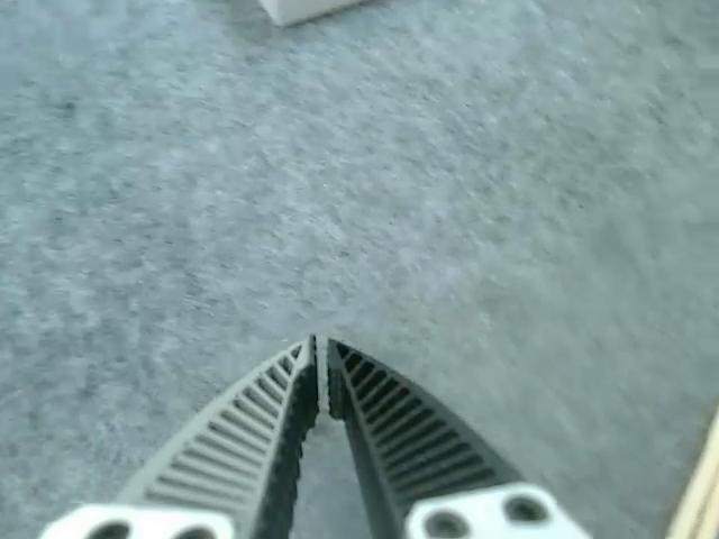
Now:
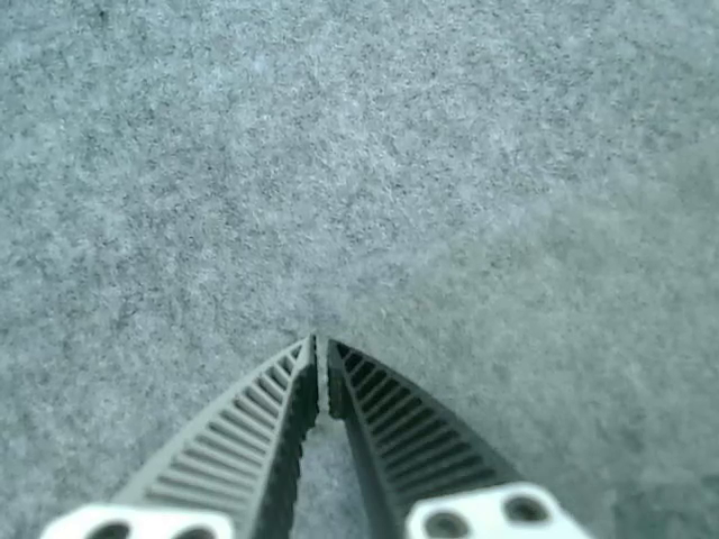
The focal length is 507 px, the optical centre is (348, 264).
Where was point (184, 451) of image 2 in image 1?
on the gripper
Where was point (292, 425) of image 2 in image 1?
on the gripper
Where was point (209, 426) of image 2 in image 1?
on the gripper
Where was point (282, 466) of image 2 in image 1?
on the gripper
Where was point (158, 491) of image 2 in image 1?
on the gripper
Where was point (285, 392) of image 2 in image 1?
on the gripper
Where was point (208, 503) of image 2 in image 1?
on the gripper
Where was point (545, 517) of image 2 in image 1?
on the gripper
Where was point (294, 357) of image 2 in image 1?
on the gripper
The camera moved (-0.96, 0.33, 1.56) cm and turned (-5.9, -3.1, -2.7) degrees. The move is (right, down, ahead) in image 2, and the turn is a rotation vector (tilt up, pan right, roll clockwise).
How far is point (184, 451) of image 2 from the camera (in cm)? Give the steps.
Match in image 1: it moves with the camera, so can't triangulate
Depth by eye ~ 8.8 cm
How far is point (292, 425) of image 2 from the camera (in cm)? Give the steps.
Match in image 1: it moves with the camera, so can't triangulate
Depth by eye ~ 9.9 cm
